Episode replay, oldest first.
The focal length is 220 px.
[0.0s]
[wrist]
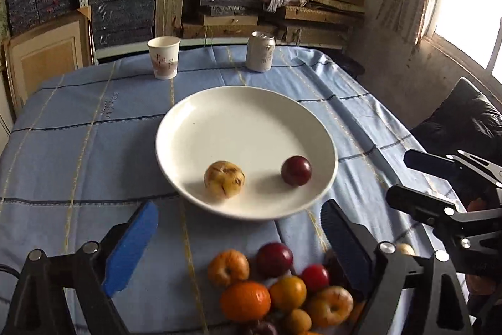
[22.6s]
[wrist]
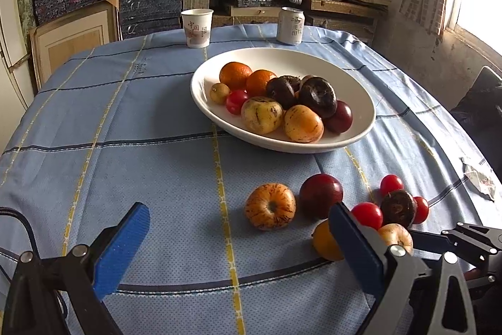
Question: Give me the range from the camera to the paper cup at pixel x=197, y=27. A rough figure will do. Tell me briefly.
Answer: 17 inches or so.

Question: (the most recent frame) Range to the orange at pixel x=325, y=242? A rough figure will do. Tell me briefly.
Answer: Around 6 inches.

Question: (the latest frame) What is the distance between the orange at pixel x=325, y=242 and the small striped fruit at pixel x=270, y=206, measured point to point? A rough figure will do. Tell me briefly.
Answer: Roughly 2 inches in a straight line.

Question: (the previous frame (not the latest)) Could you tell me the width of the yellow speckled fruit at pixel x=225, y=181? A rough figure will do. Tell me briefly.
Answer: Maybe 2 inches.

